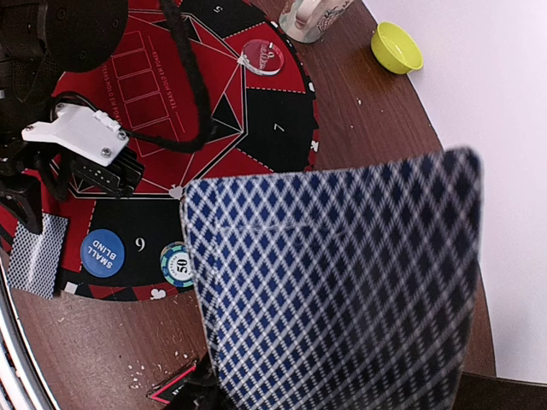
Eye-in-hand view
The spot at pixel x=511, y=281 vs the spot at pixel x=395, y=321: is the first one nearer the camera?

nope

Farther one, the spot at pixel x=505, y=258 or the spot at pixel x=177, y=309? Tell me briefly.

That's the spot at pixel x=505, y=258.

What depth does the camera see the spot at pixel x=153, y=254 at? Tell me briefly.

It's about 27.3 centimeters away.

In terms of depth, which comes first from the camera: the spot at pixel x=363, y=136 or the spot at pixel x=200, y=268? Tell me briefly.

Closer: the spot at pixel x=200, y=268

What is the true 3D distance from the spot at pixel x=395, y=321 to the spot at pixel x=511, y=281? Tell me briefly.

I'd say 58.9 centimeters.

